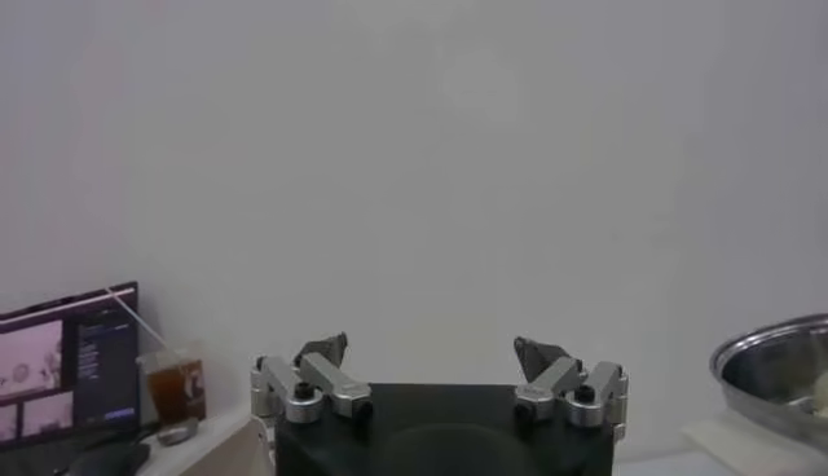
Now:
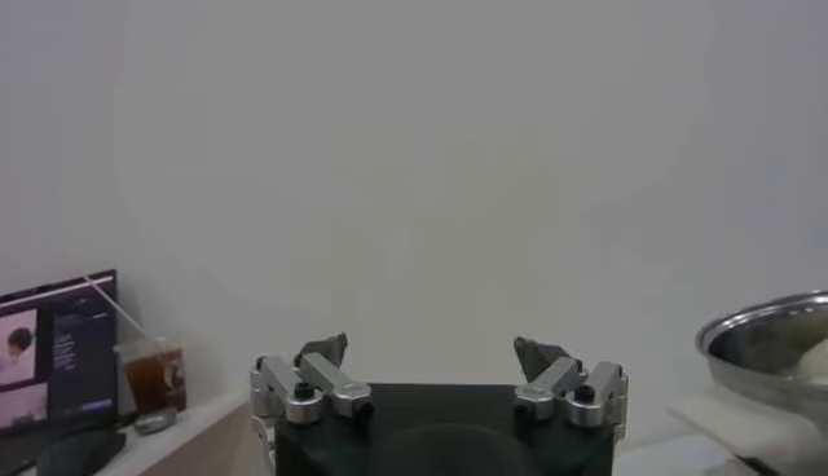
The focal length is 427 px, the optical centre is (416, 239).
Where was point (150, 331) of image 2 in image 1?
[171, 342]
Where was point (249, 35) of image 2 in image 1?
[265, 52]
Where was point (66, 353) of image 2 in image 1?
[90, 363]
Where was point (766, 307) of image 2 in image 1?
[781, 327]
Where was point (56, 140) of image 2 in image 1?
[79, 156]
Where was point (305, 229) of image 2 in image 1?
[321, 243]
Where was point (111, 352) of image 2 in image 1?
[134, 363]
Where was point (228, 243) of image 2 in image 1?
[245, 256]
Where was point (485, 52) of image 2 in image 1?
[497, 68]
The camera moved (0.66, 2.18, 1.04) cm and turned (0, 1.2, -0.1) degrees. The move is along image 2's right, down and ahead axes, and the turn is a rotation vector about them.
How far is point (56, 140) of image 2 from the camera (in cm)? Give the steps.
Match in image 1: (79, 156)
Lens distortion: small
Corrected for the turn = (79, 156) rotated by (0, -1.2, 0.1) degrees = (64, 154)
Shift in y = 154 - 140 = 14 px
Pixels from centre = 154 - 239 = -85 px
Depth = (focal length * move down - pixels from centre * move ahead) / shift = (427 * 2.18 - (-85) * 1.04) / 14 = (930.86 - (-88.4)) / 14 = 1019.26 / 14 = 72.8 cm
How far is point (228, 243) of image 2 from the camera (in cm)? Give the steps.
Match in image 1: (245, 256)
Lens distortion: small
Corrected for the turn = (245, 256) rotated by (0, -1.2, 0.1) degrees = (235, 256)
Shift in y = 256 - 243 = 13 px
Pixels from centre = 256 - 239 = 17 px
Depth = (focal length * move down - pixels from centre * move ahead) / shift = (427 * 2.18 - 17 * 1.04) / 13 = (930.86 - 17.68) / 13 = 913.18 / 13 = 70.2 cm
